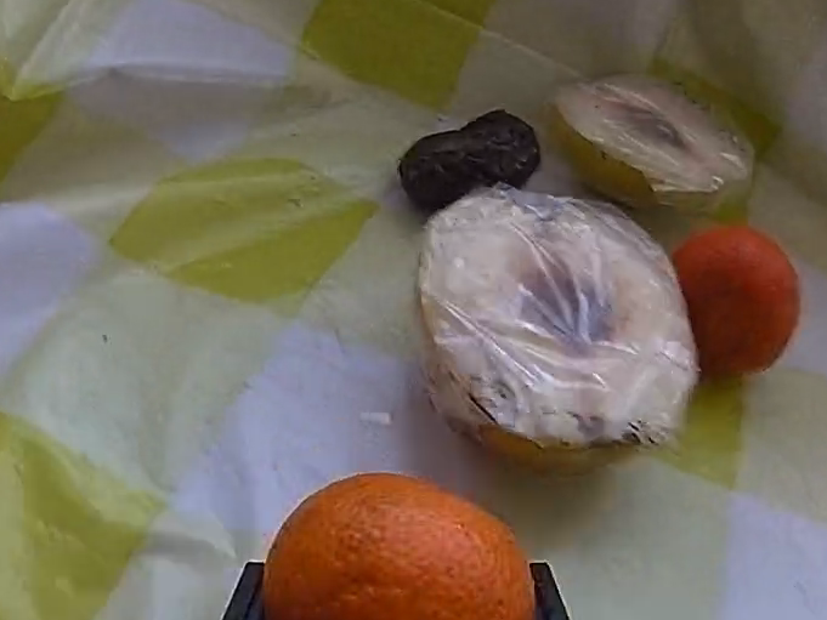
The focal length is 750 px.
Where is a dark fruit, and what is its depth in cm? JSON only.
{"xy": [496, 147], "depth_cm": 19.8}
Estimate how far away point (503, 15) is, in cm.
23.7
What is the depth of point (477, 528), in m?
0.101
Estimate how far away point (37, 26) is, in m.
0.188
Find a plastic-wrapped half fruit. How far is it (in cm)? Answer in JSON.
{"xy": [550, 306], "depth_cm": 14.9}
